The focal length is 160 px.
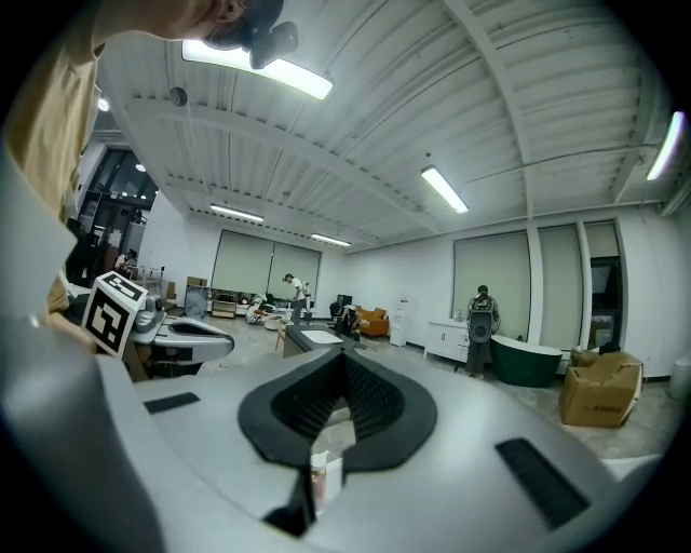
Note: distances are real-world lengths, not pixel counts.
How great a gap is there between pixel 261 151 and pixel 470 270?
4202 mm

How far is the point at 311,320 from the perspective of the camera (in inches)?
207.79

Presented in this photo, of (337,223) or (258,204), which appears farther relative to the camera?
(337,223)

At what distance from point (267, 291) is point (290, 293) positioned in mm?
781

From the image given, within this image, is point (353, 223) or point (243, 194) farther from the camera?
point (353, 223)

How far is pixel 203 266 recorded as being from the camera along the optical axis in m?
3.738

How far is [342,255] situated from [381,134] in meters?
5.135

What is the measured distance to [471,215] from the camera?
2.689 m

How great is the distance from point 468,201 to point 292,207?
3486 mm

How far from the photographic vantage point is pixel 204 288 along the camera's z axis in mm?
3376

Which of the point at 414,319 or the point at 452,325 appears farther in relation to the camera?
the point at 414,319

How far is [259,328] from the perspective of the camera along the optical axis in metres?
3.553

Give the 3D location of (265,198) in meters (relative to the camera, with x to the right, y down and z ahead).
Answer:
(-1.700, -1.470, 2.991)

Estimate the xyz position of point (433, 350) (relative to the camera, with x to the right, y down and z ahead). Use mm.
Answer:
(1636, 1545, 2703)

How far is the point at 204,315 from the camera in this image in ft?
11.156

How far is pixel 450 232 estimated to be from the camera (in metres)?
3.306

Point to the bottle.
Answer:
(320, 475)

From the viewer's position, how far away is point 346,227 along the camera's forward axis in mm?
4205
